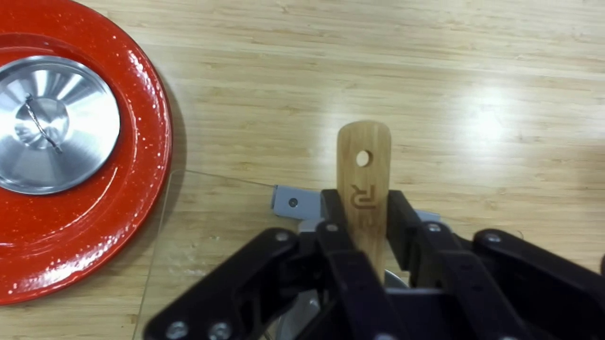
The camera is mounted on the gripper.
depth at pixel (559, 268)	4.1 in
dist the wooden spatula at (363, 136) to pixel (559, 268)	3.3 in
sensor-to-pixel (580, 217) distance	14.2 in
